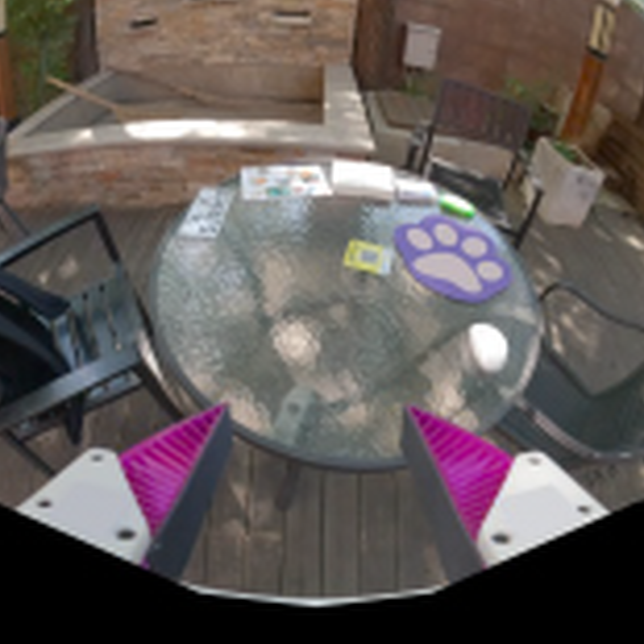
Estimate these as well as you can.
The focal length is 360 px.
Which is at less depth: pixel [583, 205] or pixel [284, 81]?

That would be pixel [583, 205].

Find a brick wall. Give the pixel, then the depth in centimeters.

[267, 2], 220 cm

